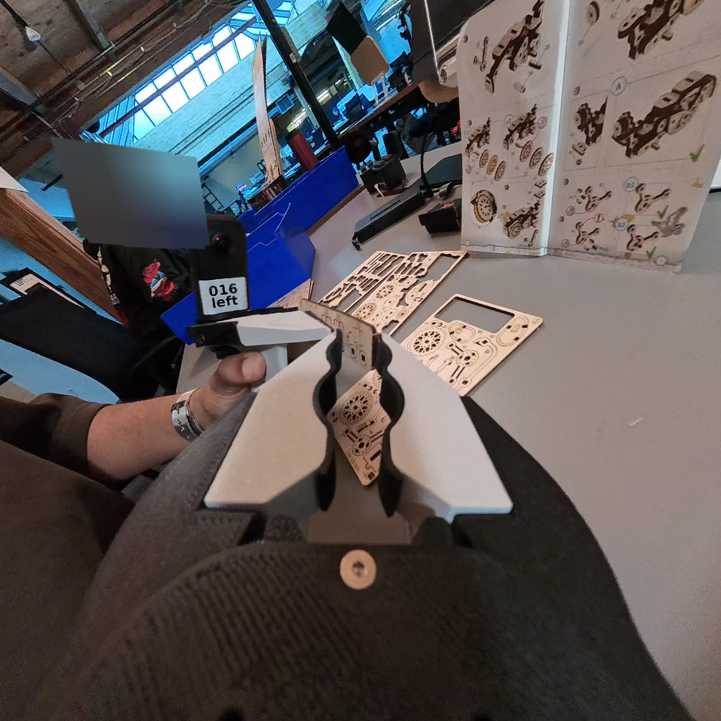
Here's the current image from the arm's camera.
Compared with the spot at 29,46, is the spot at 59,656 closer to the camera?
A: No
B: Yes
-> B
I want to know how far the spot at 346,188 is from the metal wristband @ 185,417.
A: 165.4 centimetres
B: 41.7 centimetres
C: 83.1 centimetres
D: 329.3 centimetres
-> C
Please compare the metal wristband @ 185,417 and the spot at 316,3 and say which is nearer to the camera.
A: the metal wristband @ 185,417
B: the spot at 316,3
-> A
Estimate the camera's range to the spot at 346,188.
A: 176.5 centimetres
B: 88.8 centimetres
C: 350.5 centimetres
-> B
